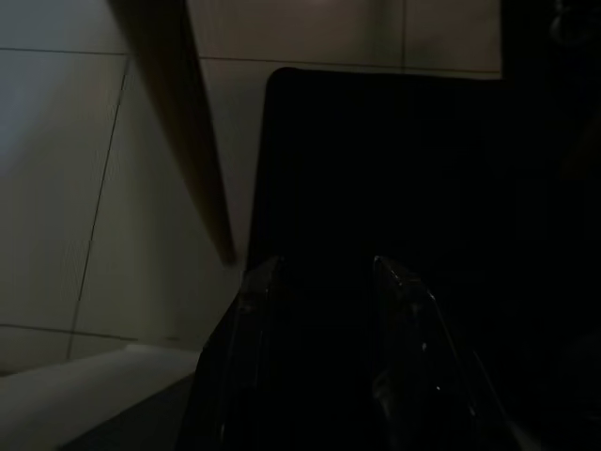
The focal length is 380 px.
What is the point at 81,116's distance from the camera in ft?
2.748

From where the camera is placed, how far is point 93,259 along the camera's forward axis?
0.762 metres

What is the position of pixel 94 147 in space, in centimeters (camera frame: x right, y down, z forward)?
(-45.1, -16.8, 81.7)

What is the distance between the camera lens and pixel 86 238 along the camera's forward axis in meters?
0.772

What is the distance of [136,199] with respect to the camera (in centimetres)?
78.6

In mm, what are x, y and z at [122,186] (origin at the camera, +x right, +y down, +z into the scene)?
(-379, -82, 795)

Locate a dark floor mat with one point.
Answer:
[376,169]

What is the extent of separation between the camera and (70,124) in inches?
32.83

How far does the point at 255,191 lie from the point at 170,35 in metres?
0.491

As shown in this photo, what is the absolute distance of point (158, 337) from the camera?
0.721 m

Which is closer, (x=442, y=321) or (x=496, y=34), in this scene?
(x=442, y=321)

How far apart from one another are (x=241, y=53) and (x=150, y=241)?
45.7cm

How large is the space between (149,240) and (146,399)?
0.462 m

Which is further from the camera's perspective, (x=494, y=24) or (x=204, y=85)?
(x=494, y=24)

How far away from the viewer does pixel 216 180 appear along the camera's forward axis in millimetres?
453

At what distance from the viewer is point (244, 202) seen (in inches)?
30.00

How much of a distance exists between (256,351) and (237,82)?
841 millimetres

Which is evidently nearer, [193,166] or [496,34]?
[193,166]

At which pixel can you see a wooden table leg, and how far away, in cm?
(202, 160), 40.4 cm
